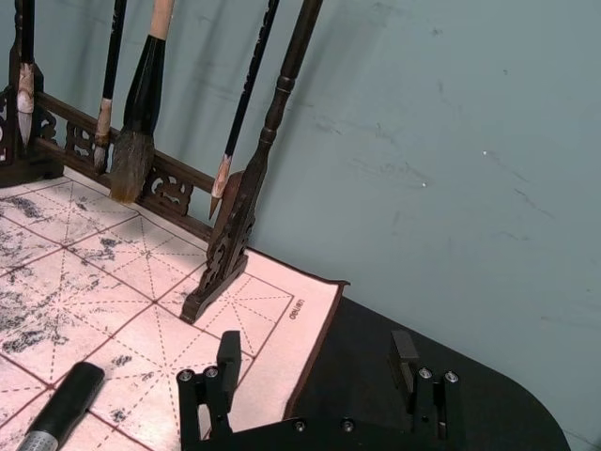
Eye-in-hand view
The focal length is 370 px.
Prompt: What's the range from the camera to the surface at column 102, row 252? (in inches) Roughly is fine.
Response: Close to 14 in.

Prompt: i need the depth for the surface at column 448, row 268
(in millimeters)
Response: Looks like 396 mm.

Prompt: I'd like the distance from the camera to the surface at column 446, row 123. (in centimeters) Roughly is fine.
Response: That's 35 cm.

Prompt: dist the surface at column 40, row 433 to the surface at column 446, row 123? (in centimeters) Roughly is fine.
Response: Best guess: 38 cm.

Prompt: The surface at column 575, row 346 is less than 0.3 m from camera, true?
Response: Nope

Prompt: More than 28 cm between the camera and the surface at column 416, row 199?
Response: Yep

